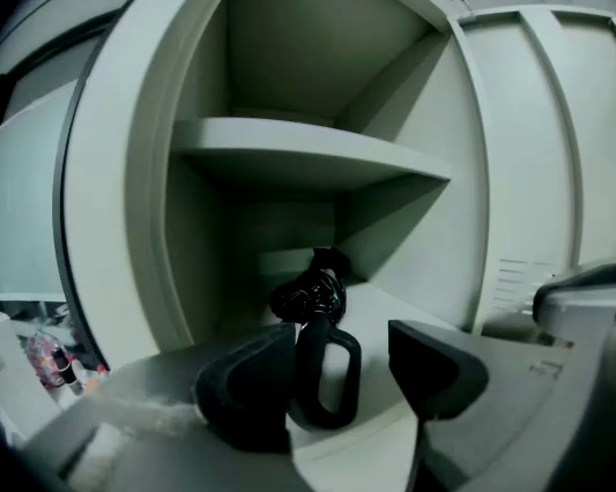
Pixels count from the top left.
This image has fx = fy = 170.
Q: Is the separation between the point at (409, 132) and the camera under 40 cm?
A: Yes
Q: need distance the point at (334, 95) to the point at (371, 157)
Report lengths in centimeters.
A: 33.9 cm
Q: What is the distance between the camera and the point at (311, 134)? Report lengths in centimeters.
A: 10.1 cm
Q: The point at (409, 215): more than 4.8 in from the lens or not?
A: Yes
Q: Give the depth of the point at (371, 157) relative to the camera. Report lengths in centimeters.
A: 11.7 cm
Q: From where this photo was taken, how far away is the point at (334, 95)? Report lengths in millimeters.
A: 313 mm
